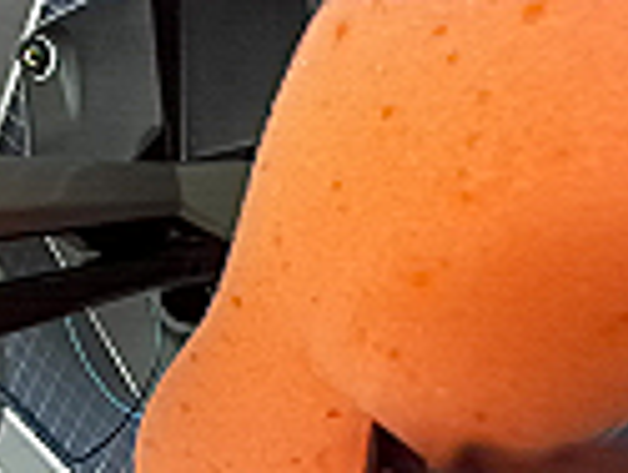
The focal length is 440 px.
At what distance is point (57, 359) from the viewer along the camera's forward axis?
0.95 meters

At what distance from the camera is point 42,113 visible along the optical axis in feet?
1.90

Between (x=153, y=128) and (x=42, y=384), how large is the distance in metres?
0.78

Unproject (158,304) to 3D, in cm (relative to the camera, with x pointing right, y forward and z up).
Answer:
(-16.4, 47.0, -7.2)

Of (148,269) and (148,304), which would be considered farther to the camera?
(148,304)

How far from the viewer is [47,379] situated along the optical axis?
980mm

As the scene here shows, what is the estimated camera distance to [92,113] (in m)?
0.55

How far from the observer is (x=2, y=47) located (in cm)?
97.7

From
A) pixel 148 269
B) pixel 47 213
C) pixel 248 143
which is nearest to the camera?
pixel 47 213

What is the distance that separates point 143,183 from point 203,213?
51 mm

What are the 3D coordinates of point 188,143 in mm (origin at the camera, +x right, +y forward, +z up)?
(-146, 522, 109)

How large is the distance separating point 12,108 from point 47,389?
24.57 inches

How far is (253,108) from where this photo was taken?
0.48 meters

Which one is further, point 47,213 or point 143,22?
point 143,22

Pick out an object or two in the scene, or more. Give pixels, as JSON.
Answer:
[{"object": "sponge", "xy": [489, 213]}]

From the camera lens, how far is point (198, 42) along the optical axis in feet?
1.73

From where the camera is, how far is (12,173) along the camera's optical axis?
201 mm

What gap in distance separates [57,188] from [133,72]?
35.8 cm
